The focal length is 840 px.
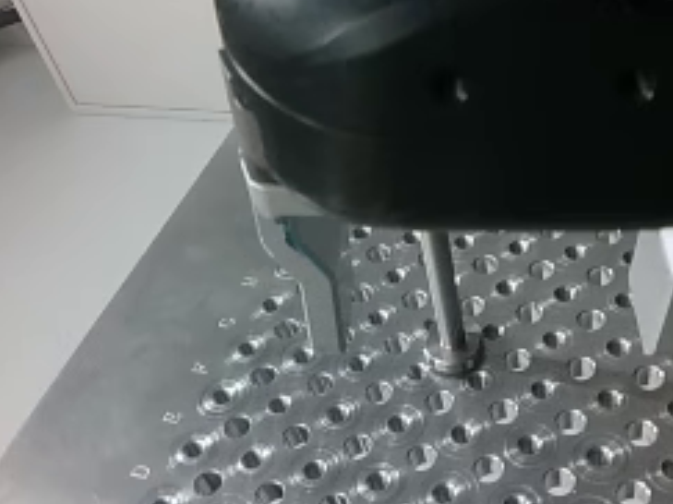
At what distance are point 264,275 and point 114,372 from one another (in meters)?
0.061

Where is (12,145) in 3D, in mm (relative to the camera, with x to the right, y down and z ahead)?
(-638, -209, 1776)

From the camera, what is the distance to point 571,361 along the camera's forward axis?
0.253 m

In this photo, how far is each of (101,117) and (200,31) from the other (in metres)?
0.347

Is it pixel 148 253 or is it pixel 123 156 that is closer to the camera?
pixel 148 253

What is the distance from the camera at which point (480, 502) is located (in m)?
0.226

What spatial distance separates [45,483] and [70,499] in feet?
0.039

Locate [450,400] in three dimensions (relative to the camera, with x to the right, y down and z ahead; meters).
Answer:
(0.035, 0.046, 0.255)

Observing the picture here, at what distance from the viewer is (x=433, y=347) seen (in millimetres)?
266

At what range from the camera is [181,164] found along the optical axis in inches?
63.29

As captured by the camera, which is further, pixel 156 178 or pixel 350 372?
pixel 156 178

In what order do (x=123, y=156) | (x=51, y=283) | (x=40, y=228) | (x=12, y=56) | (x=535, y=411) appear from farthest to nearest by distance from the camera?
1. (x=12, y=56)
2. (x=123, y=156)
3. (x=40, y=228)
4. (x=51, y=283)
5. (x=535, y=411)

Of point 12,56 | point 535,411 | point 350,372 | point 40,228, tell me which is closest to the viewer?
point 535,411

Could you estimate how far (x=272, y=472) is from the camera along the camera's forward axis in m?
0.249

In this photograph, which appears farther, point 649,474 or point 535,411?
point 535,411

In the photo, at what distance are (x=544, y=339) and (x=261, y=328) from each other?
0.317ft

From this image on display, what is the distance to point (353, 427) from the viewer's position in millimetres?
254

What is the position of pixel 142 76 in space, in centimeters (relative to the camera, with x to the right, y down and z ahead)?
(-36.3, -33.2, 167.3)

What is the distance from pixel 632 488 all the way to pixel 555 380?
0.041 metres

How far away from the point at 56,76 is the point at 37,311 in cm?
54.9

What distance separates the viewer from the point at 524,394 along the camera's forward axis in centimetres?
24.8

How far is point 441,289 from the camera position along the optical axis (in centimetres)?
24.2

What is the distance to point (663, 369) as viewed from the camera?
0.796ft
